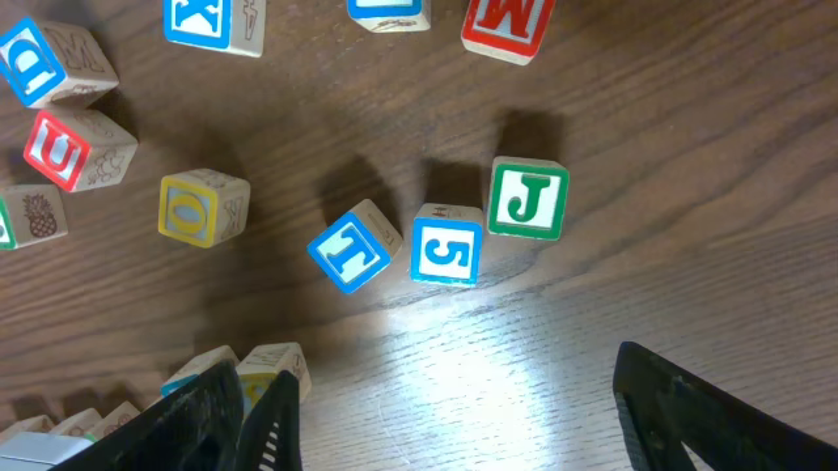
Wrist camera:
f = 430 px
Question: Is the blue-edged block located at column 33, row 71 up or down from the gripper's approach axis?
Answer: The gripper should go up.

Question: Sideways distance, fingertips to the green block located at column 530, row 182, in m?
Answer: Close to 0.047 metres to the right.

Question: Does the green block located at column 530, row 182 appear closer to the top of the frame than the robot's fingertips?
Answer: Yes.

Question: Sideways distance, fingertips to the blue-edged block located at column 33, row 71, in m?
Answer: Close to 0.178 metres to the left.

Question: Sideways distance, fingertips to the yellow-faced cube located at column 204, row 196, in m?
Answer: Close to 0.099 metres to the left.

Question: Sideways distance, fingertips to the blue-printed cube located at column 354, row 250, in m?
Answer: Close to 0.028 metres to the left.

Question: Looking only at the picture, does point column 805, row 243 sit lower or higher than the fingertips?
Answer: Point column 805, row 243 is higher in the picture.

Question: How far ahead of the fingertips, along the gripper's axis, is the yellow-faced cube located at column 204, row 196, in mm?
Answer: Something like 115 millimetres.

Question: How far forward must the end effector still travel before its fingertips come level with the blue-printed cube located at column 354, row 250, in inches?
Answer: The blue-printed cube located at column 354, row 250: 4.0 inches.

